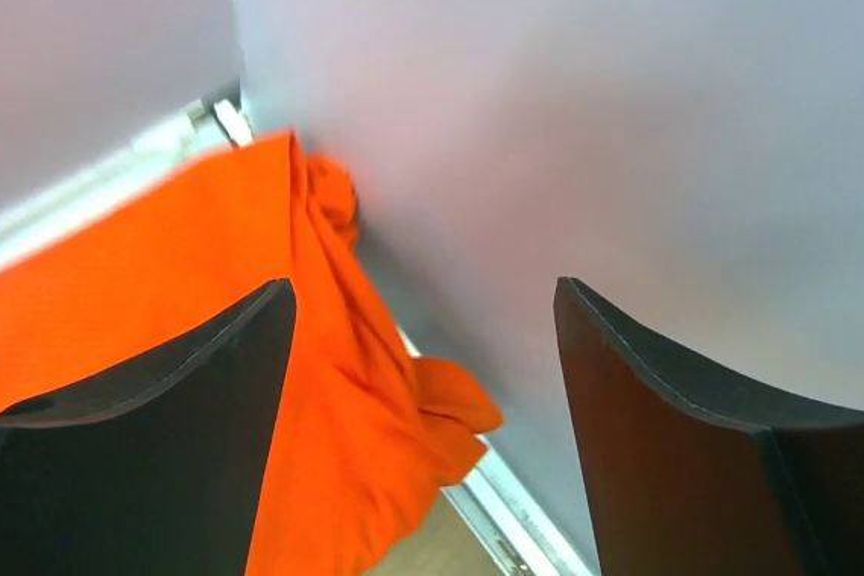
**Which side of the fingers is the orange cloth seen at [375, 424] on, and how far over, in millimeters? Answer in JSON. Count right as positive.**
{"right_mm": -23}

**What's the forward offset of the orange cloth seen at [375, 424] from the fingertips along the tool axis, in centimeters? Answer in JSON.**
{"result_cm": 1.2}

